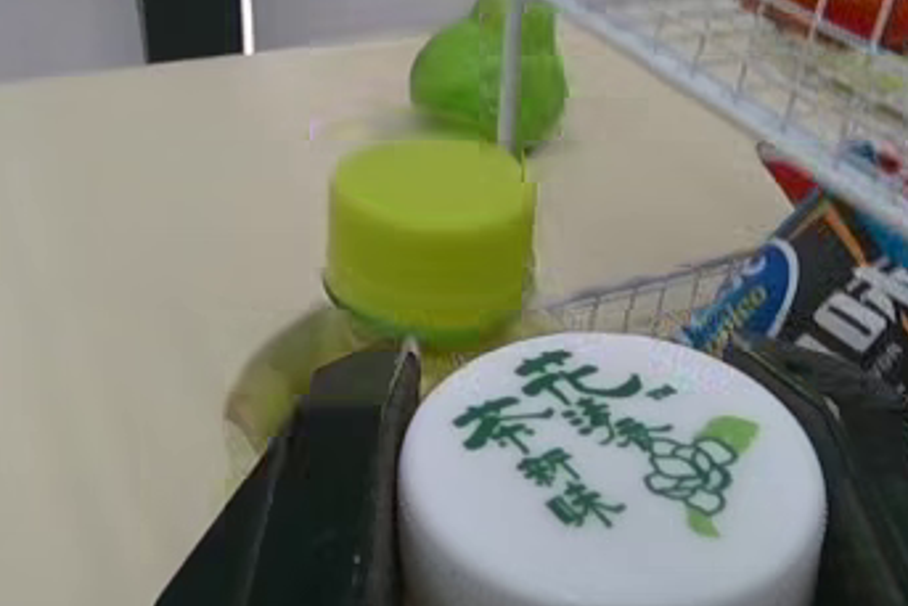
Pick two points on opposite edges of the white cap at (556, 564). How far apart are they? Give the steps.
True size ≈ 2.8 cm
Endpoints: (403, 564), (816, 564)
Size in the image = 816 - 403 = 413 px
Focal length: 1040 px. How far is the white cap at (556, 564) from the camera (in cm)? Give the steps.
Distance = focal length × true size / size in the image = 1040 × 2.8 / 413 = 7.1 cm
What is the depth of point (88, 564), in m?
0.278
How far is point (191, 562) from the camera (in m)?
0.067
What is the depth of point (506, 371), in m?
0.086
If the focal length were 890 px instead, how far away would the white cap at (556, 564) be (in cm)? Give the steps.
Distance = focal length × true size / size in the image = 890 × 2.8 / 413 = 6.0 cm
